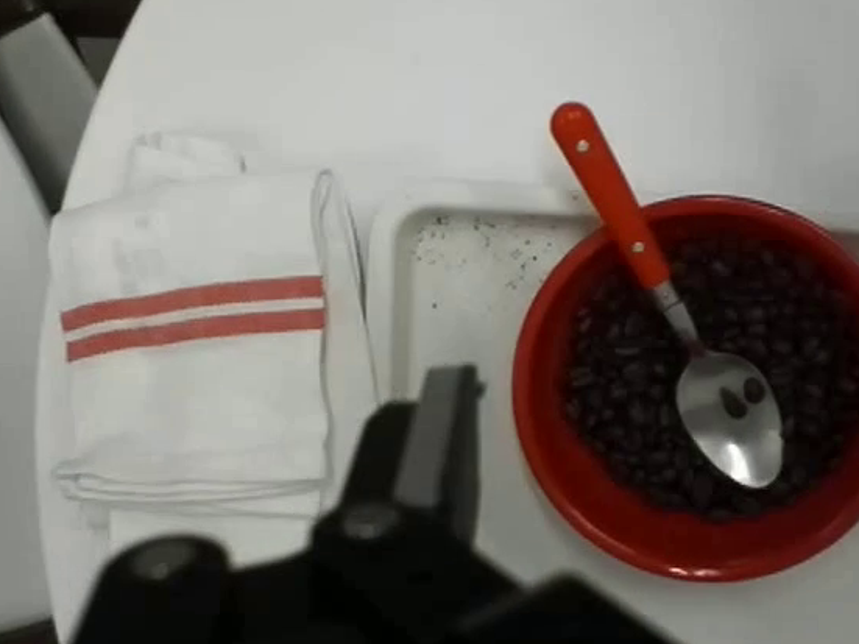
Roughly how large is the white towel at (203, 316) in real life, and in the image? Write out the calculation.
Real size ≈ 17.1 cm
Edge pixels: (197, 513), (209, 139)
Size in the image = √((209 - 197)² + (513 - 139)²) = 374 px
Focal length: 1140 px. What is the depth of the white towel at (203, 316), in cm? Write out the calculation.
Depth = focal length · real size / size in the image = 1140 · 17.1 / 374 = 52.1 cm
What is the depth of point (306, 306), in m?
0.499
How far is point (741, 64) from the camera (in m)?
0.514
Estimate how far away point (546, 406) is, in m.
0.504
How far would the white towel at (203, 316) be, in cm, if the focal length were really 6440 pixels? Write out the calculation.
Depth = focal length · real size / size in the image = 6440 · 17.1 / 374 = 294.4 cm
